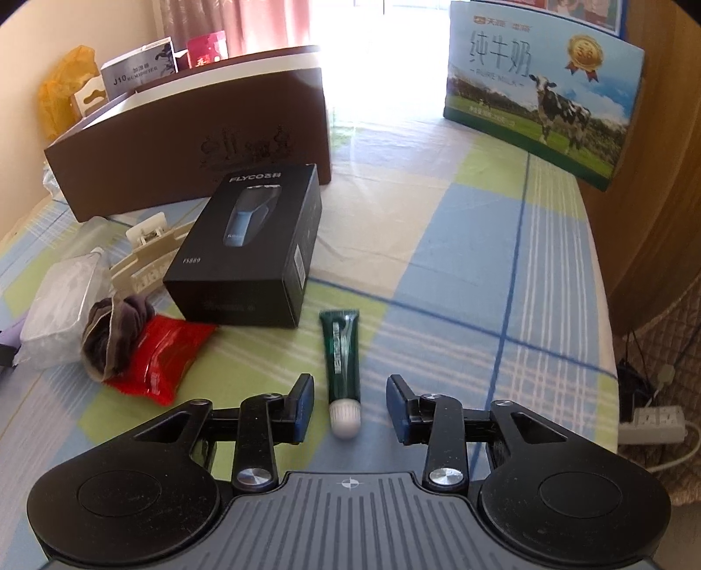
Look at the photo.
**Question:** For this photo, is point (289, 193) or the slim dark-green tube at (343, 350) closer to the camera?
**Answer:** the slim dark-green tube at (343, 350)

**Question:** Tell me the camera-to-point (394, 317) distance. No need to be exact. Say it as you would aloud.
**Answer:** twenty centimetres

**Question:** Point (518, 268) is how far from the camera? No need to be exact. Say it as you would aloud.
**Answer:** twenty-two centimetres

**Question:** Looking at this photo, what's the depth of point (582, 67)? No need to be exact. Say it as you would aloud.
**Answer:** twenty-three centimetres

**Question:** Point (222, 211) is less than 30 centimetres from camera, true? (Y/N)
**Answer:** Y

